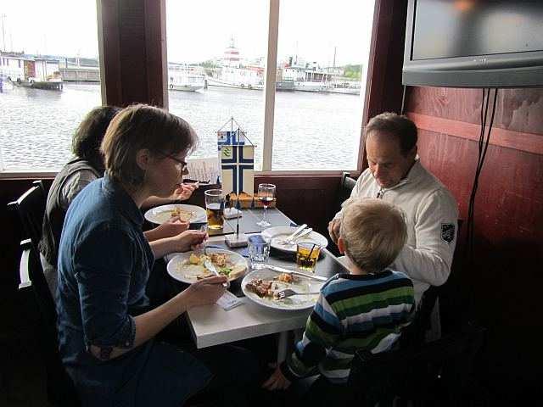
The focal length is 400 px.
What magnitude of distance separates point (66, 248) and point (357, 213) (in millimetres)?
786

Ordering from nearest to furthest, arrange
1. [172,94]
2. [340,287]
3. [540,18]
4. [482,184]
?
[340,287] < [540,18] < [482,184] < [172,94]

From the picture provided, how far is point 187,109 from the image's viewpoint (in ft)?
8.20

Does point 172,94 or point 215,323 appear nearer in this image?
point 215,323

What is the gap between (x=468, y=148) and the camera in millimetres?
2145

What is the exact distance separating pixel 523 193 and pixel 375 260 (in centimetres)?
111

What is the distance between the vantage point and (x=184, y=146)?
1.13 meters

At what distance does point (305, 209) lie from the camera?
2744 mm

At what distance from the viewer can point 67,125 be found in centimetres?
239

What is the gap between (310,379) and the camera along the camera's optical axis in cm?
132

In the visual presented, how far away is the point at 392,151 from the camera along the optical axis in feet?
5.29

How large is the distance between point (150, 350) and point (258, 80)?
72.7 inches

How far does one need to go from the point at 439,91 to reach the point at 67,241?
215 cm

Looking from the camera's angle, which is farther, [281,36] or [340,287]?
[281,36]

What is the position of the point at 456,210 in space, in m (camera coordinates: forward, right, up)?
(1.54, 0.71, -0.03)

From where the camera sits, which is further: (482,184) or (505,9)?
(482,184)

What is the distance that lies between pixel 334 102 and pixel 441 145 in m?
0.78

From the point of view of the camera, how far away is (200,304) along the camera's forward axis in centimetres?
116

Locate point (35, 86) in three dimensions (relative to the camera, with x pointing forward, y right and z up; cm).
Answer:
(228, -134, 66)

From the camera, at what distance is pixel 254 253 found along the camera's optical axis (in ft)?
4.81

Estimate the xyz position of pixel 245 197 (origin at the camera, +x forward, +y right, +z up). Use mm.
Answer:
(2225, -143, 35)

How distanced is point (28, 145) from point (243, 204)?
1281mm

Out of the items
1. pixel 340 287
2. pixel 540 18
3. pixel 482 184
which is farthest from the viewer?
pixel 482 184
